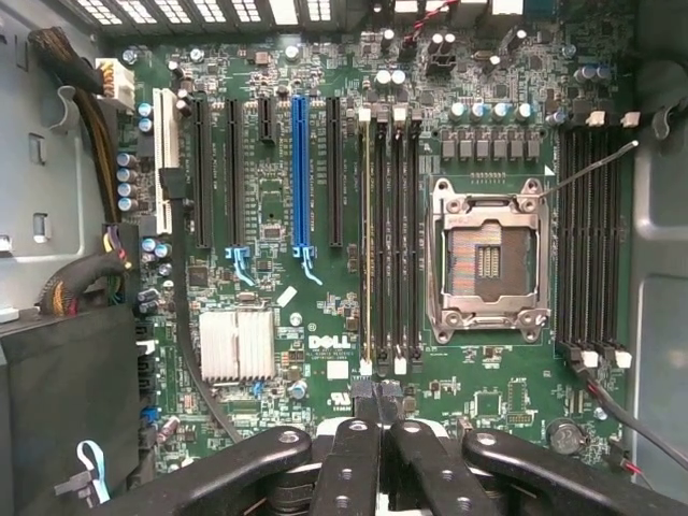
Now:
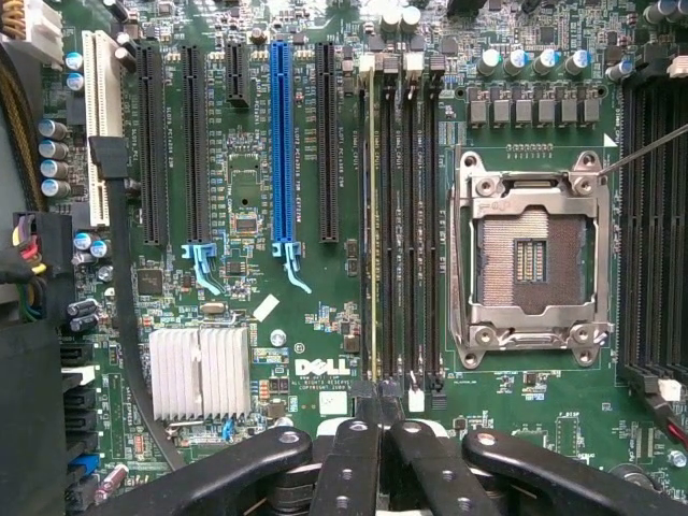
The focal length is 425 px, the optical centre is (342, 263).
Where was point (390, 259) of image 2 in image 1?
[382, 260]
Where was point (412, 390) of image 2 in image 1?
[397, 358]
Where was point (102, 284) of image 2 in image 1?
[162, 277]
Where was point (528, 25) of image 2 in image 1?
[487, 83]
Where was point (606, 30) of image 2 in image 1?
[546, 87]
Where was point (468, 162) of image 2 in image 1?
[441, 186]
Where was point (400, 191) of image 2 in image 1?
[389, 208]
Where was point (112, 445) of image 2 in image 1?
[167, 402]
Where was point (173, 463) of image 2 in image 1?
[217, 414]
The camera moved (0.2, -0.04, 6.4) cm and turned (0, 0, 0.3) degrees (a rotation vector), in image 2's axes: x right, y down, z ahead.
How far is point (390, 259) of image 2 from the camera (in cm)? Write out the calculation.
In image 1: (382, 260)
Lens distortion: small
With the camera's turn undone = (382, 260) rotated by (0, 0, -0.3) degrees = (382, 260)
Shift in x = 382 − 390 = -8 px, too small to triangulate
Depth by eye ≈ 20.1 cm
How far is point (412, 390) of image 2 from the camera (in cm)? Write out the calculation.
In image 1: (397, 358)
Lens distortion: small
With the camera's turn undone = (397, 358) rotated by (0, 0, -0.3) degrees = (397, 358)
Shift in y = 358 − 390 = -32 px
Pixels from centre = 358 − 263 = 95 px
Depth = (focal length × move down − pixels from centre × move ahead) ÷ shift = (425 × (-0.04) − 95 × 6.4) ÷ (-32) = (-17 − 608) ÷ (-32) = -625 ÷ (-32) = 19.5 cm
